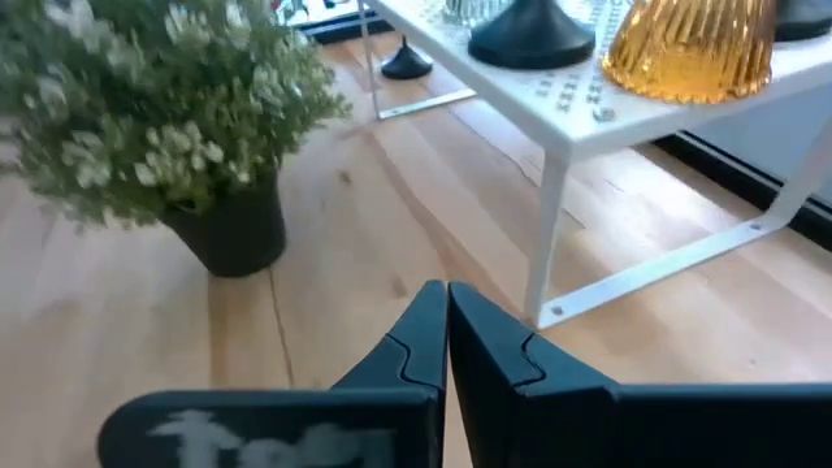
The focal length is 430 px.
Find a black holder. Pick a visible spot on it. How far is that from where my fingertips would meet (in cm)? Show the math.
Where the fingertips would meet: pixel (457, 306), depth ~ 10.9 cm
Black holder: pixel (533, 39), depth ~ 20.8 cm
Forward = object depth - fingertip depth = 20.8 - 10.9 = 9.9 cm
Right of the fingertips ~ 4.7 cm
Down from the fingertips ~ -11.4 cm
Total distance = sqrt(forward**2 + right**2 + down**2) = sqrt(9.9**2 + 4.7**2 + (-11.4)**2) = 15.8 cm
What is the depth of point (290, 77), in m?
0.206
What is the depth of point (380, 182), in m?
0.390
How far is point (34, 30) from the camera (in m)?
0.179
